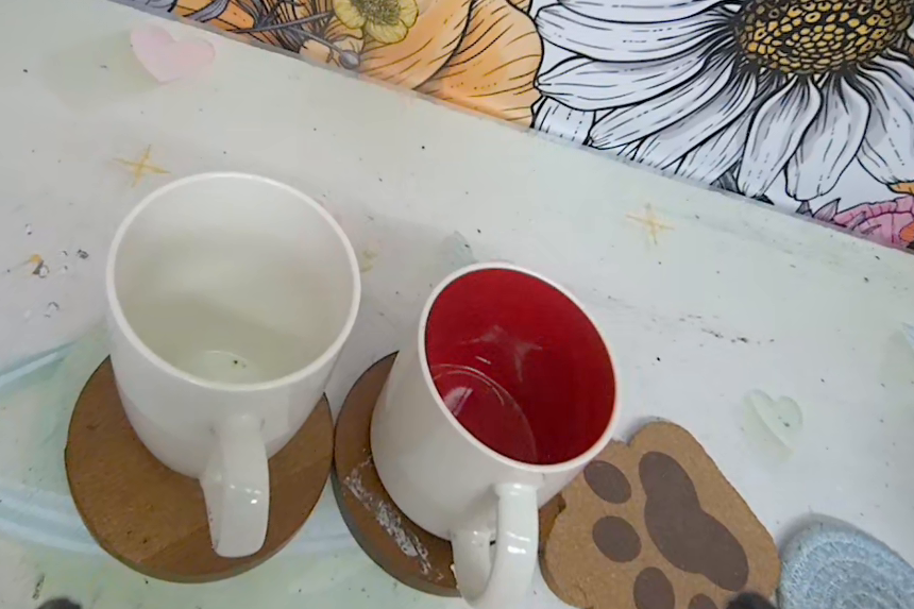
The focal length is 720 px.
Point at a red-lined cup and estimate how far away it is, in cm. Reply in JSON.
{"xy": [507, 317], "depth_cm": 32.1}
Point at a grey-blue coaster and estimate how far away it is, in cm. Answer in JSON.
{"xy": [861, 605], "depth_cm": 35.5}
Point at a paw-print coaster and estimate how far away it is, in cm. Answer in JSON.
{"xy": [656, 546], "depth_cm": 34.1}
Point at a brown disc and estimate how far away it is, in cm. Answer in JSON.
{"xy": [138, 503], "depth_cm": 28.2}
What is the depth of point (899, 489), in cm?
41.4
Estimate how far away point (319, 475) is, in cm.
31.1
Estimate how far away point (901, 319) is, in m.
0.507
